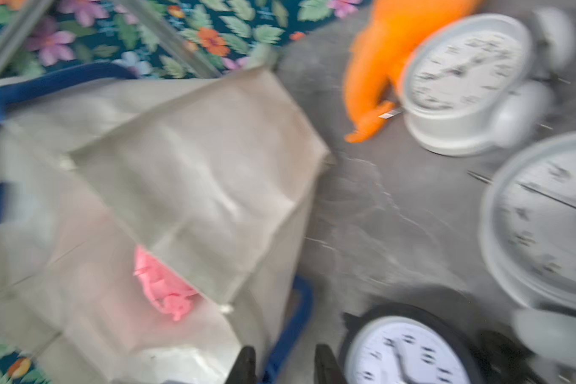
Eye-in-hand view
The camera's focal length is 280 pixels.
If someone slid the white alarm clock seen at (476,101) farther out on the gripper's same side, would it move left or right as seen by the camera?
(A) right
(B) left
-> (A)
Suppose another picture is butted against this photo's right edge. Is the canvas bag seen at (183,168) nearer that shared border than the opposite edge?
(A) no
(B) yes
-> (A)
